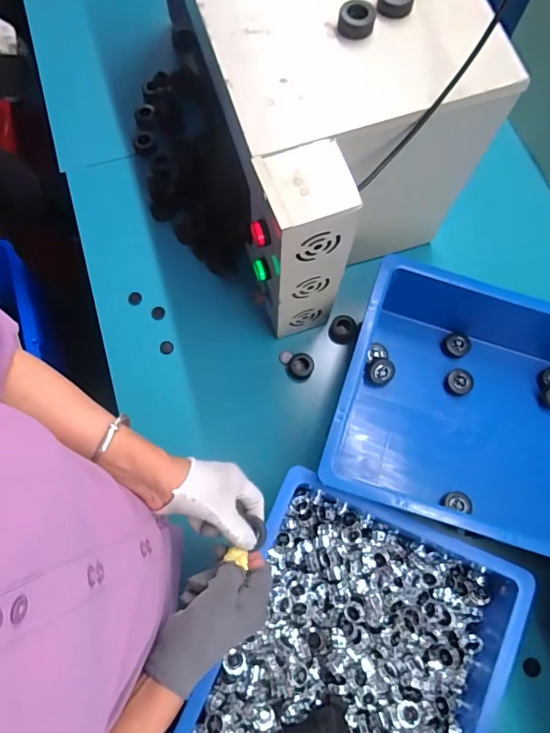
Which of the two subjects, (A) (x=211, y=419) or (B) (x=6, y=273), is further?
(B) (x=6, y=273)

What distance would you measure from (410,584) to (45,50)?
101.3 cm

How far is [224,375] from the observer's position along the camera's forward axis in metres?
0.72

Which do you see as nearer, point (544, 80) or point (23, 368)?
point (23, 368)

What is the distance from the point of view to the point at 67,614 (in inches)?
9.62

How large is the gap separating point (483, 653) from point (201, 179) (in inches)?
30.13

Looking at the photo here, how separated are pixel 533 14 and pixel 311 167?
0.57 m

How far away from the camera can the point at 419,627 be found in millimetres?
524

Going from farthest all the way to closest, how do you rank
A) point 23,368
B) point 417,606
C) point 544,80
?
point 544,80 → point 417,606 → point 23,368

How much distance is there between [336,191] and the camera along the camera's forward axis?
17.49 inches

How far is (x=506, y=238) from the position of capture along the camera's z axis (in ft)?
2.61

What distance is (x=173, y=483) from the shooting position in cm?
42.8

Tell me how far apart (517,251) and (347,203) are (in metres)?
0.50

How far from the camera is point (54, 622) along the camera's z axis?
23.2cm

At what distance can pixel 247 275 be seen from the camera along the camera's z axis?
70.1 centimetres

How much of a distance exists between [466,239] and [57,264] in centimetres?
94.6

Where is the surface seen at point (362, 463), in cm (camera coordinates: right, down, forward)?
(12.1, 13.5, 60.9)

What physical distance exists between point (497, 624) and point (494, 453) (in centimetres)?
22.2

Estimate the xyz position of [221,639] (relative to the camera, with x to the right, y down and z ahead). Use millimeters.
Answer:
(-51, 259, 397)

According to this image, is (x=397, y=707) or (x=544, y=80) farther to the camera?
(x=544, y=80)

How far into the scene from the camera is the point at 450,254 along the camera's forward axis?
76.9cm

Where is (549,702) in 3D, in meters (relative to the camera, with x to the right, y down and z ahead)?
(0.337, 0.414, 0.526)

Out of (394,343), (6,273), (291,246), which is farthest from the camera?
(6,273)
